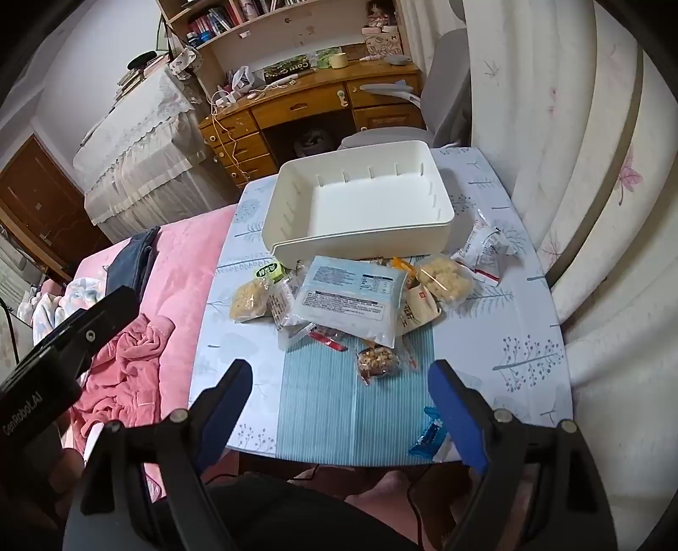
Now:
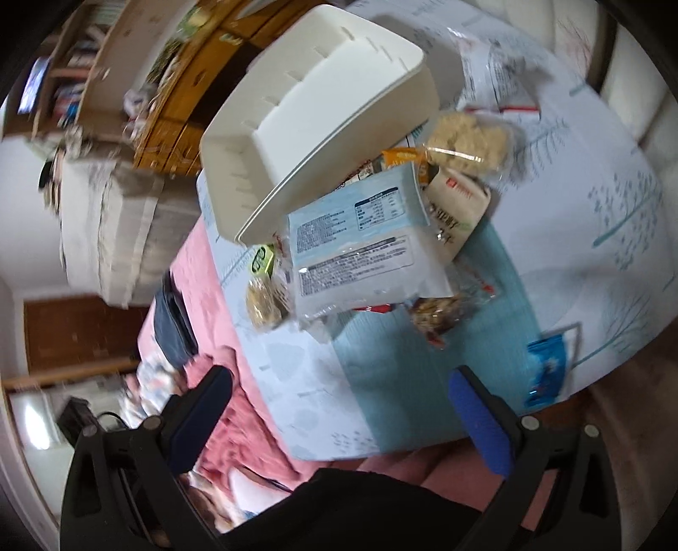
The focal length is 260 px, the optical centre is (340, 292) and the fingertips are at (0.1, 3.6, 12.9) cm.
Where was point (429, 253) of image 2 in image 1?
[391, 322]
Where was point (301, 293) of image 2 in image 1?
[303, 302]
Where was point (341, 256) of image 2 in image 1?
[341, 296]
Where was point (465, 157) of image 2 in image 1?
[438, 285]
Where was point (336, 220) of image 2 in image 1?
[348, 276]
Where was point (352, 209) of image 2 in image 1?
[360, 276]
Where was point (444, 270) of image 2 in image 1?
[394, 337]
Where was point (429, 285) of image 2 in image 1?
[384, 337]
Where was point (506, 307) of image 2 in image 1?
[418, 382]
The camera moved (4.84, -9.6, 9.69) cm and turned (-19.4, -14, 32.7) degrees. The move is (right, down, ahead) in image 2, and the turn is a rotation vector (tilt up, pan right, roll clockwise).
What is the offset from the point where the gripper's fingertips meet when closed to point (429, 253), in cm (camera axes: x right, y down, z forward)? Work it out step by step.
In image 1: (391, 322)
Lens distortion: small
Corrected for the turn = (391, 322) rotated by (19.4, 14, -32.7) degrees = (445, 179)
Disparity in y = 179 − 253 = -74 px
Pixels from centre = 179 − 292 = -113 px
Depth = (focal length × move down − pixels from centre × move ahead) ÷ disparity = (260 × (-9.6) − (-113) × 9.69) ÷ (-74) = (-2496 − (-1094.97)) ÷ (-74) = -1401.03 ÷ (-74) = 18.9 cm
Right of the camera ≈ 6.7 cm
Down from the camera ≈ -3.0 cm
Offset = (right, down, depth) − fingertips = (6.7, -3.0, 18.9) − (0.1, 3.6, 12.9) = (6.6, -6.6, 6.0) cm
Is that point where the fingertips would close? no
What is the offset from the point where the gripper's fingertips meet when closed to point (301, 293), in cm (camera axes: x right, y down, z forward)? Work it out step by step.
In image 1: (303, 302)
Lens distortion: small
Corrected for the turn = (303, 302) rotated by (19.4, 14, -32.7) degrees = (350, 217)
Disparity in y = 217 − 293 = -76 px
Pixels from centre = 217 − 292 = -75 px
Depth = (focal length × move down − pixels from centre × move ahead) ÷ disparity = (260 × (-9.6) − (-75) × 9.69) ÷ (-76) = (-2496 − (-726.75)) ÷ (-76) = -1769.25 ÷ (-76) = 23.3 cm
Right of the camera = (x − centre x) × depth ÷ focal length = (301 − 340) × 23.3 ÷ 260 = -3.5 cm
Down from the camera = (y − centre y) × depth ÷ focal length = (293 − 292) × 23.3 ÷ 260 = 0.1 cm
Offset = (right, down, depth) − fingertips = (-3.5, 0.1, 23.3) − (0.1, 3.6, 12.9) = (-3.6, -3.5, 10.4) cm
Is that point where the fingertips would close? no
